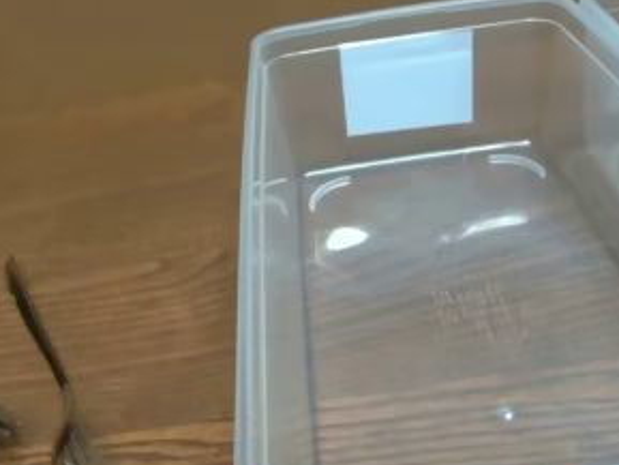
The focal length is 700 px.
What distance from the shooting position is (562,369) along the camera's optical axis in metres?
0.305

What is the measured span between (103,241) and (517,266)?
0.246 metres

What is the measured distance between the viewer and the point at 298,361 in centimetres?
33.0

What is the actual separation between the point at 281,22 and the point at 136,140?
16.2cm

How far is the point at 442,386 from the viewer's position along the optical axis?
1.006 feet

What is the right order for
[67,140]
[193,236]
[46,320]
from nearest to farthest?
[46,320] → [193,236] → [67,140]

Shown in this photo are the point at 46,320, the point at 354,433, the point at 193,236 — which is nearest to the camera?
the point at 354,433

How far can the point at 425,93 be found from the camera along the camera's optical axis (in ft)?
1.409

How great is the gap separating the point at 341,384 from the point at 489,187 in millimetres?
171

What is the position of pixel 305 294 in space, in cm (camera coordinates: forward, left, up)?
(36.7, 0.2, -3.2)

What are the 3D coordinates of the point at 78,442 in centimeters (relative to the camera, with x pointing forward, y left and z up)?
(31.1, 10.1, -9.1)

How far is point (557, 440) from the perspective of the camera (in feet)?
0.910

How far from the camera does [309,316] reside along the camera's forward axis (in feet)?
1.164

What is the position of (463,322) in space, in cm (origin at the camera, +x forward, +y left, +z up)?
(33.6, -7.4, -4.3)

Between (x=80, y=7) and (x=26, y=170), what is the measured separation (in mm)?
149

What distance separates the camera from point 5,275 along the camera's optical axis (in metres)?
0.418

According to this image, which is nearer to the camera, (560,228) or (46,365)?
(46,365)

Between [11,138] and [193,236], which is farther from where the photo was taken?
[11,138]

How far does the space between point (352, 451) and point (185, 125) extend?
1.087 ft

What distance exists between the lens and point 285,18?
1.923 feet

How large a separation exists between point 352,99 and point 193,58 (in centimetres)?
22.7

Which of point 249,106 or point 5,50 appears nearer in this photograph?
point 249,106

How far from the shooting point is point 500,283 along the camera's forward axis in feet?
1.161
